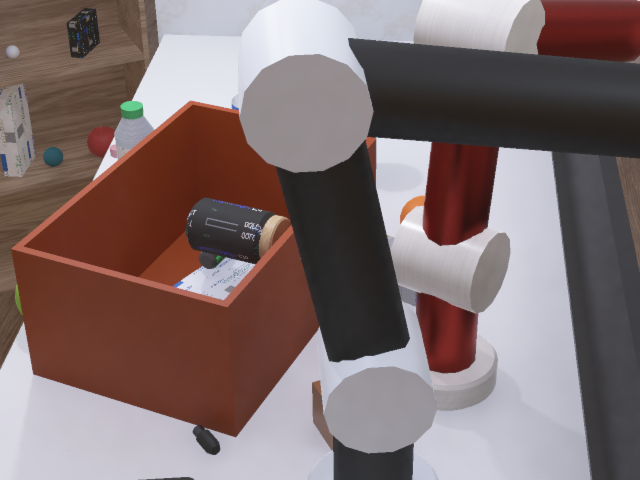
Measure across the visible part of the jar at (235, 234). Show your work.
Physical size ~ 6.1 cm
Edge pixels: (230, 258), (242, 206)
Size in the image = sqrt((242 - 230)**2 + (258 - 206)**2) = 53 px
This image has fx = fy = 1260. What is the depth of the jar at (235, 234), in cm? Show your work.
Distance from the camera = focal length * physical size / size in the image = 1260 * 6.1 / 53 = 145.0 cm
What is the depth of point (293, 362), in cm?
143.4
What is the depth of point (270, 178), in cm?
161.5
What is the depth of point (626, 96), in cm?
97.3
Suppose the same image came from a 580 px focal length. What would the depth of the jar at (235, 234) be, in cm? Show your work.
Distance from the camera = focal length * physical size / size in the image = 580 * 6.1 / 53 = 66.8 cm
